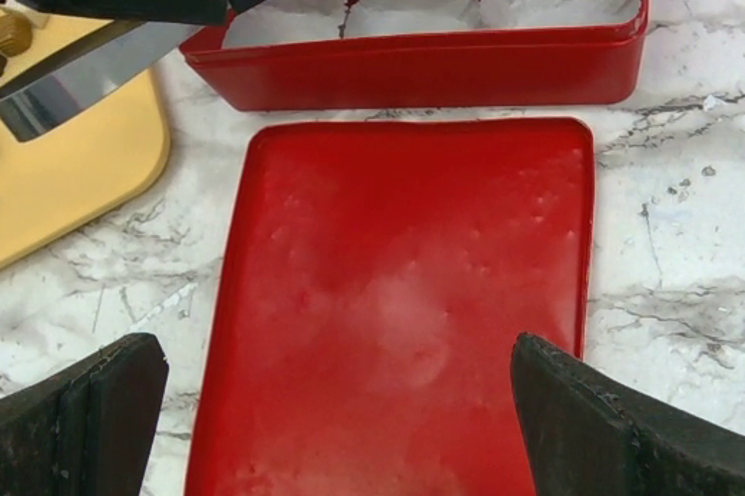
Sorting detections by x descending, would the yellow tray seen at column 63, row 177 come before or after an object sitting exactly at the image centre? After.
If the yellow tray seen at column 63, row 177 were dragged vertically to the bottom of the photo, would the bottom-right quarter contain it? No.
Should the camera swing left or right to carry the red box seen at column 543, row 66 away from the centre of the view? Left.
